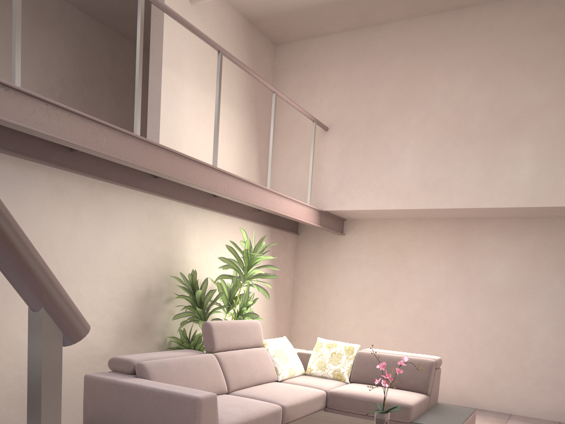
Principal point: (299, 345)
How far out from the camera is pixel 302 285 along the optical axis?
7015 mm

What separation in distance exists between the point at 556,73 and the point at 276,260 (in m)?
3.64

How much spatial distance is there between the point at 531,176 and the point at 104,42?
5.18 metres

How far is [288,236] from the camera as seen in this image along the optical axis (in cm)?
682

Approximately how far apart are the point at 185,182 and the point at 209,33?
230 centimetres

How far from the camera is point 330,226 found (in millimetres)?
6304

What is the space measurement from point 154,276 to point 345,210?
8.08ft

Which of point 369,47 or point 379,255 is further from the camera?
point 379,255

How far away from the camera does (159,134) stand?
4712 millimetres

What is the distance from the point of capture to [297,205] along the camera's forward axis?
18.1 feet

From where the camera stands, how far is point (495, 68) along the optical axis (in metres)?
5.05

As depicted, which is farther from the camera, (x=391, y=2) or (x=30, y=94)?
(x=391, y=2)

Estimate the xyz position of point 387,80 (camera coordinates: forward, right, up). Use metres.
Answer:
(5.58, 0.98, 2.96)

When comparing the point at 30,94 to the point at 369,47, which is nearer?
the point at 30,94

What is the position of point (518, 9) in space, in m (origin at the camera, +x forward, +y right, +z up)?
(4.92, 2.16, 3.31)

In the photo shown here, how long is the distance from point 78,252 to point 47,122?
125 centimetres

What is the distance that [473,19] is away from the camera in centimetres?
513

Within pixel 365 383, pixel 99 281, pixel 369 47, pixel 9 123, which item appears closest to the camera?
pixel 9 123

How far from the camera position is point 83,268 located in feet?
13.2

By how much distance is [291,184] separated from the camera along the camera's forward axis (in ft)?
20.5

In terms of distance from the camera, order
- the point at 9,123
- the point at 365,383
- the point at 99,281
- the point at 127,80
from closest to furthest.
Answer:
the point at 9,123, the point at 99,281, the point at 365,383, the point at 127,80

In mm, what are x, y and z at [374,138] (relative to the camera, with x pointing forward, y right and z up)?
(5694, 853, 2360)

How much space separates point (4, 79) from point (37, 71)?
0.42m
